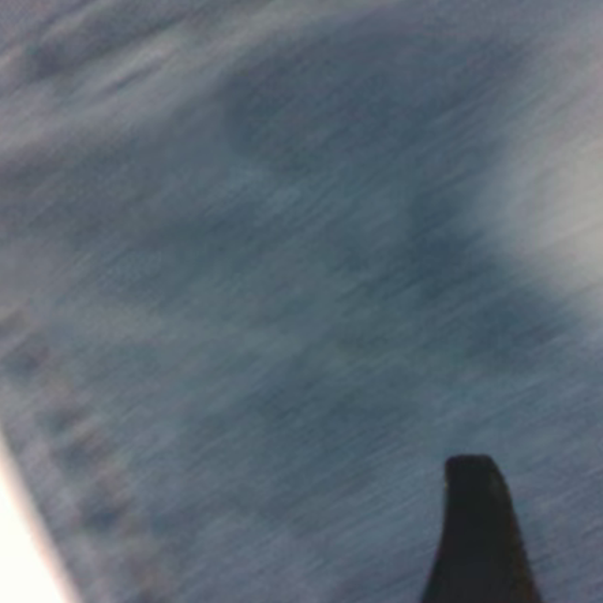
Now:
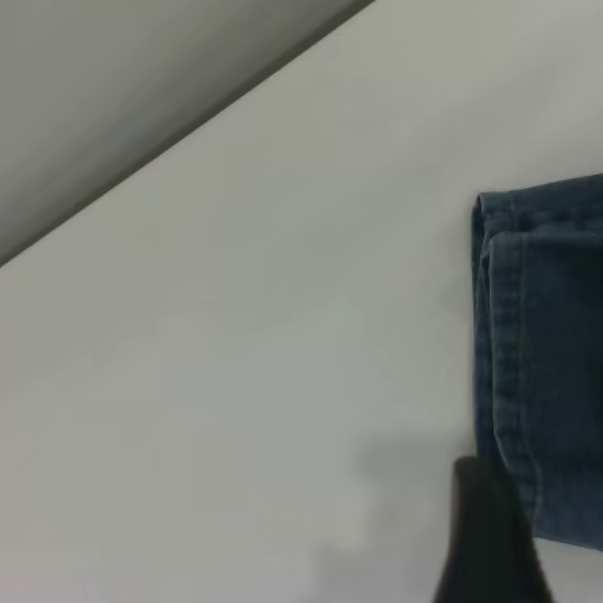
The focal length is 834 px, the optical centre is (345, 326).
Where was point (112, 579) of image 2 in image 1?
out of view
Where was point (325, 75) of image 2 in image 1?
out of view
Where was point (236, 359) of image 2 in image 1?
out of view
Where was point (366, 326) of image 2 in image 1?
out of view
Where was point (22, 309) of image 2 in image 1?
out of view
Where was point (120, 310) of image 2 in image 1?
out of view
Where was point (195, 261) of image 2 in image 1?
out of view
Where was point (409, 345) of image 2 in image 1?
out of view
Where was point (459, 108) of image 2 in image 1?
out of view
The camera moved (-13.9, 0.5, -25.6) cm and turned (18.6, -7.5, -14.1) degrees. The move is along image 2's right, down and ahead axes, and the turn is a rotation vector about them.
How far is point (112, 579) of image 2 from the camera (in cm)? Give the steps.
Match in image 1: out of view, so can't triangulate
Estimated depth ≈ 45.6 cm
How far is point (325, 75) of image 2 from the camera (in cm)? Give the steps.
Match in image 1: out of view, so can't triangulate
Estimated depth ≈ 53.3 cm
